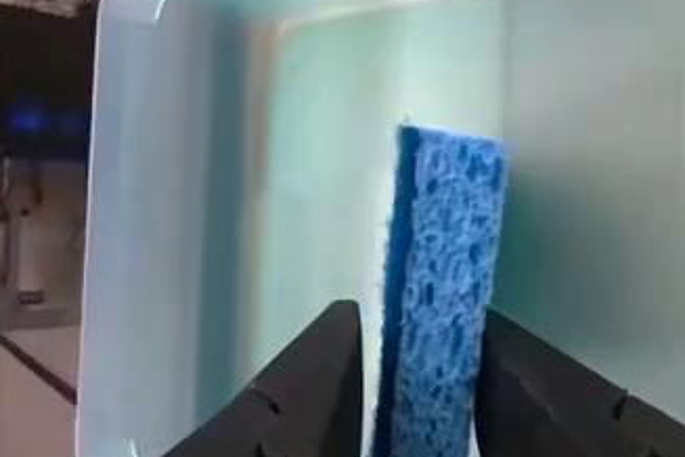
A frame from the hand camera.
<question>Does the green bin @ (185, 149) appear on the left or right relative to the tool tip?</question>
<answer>Left, as far as I can tell.</answer>
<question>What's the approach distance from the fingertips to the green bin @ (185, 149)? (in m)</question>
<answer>0.159 m more.</answer>
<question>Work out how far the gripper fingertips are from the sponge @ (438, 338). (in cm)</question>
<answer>That's about 1.3 cm.</answer>
